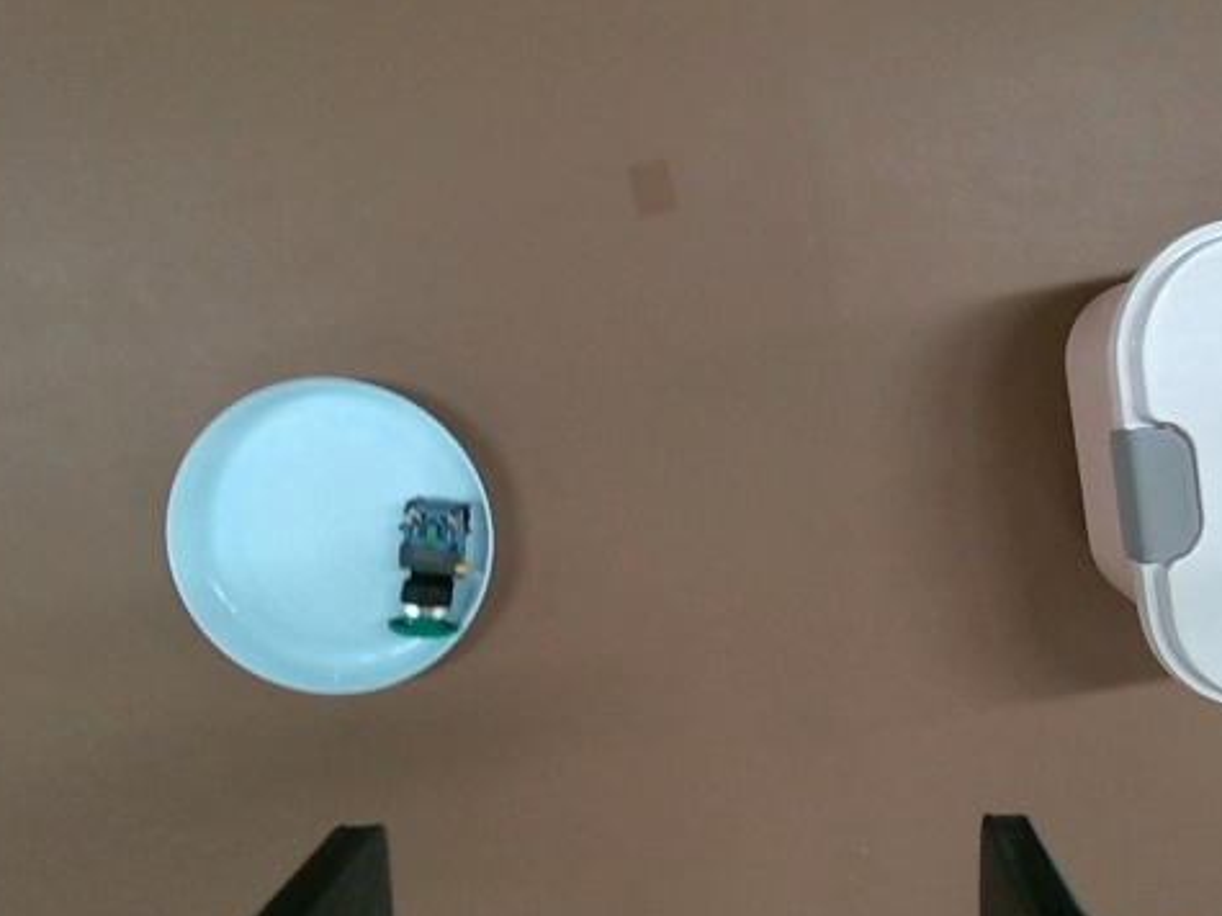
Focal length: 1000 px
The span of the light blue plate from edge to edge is 187 mm.
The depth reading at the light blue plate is 587 mm.
